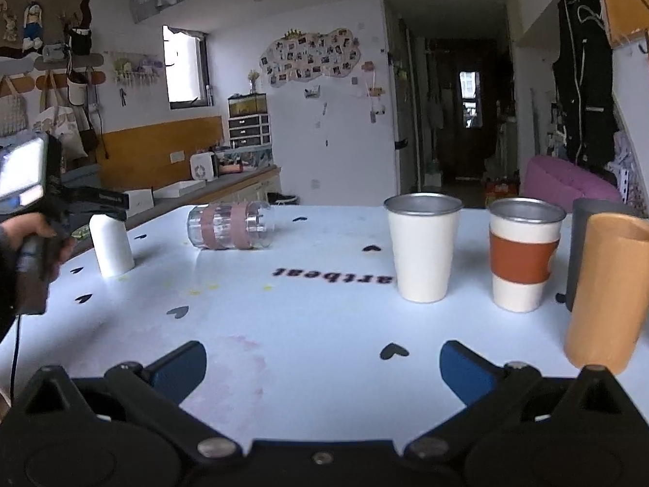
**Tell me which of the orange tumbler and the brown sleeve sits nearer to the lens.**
The orange tumbler, I think.

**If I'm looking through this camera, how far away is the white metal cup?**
Its depth is about 345 mm.

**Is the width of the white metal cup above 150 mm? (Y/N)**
N

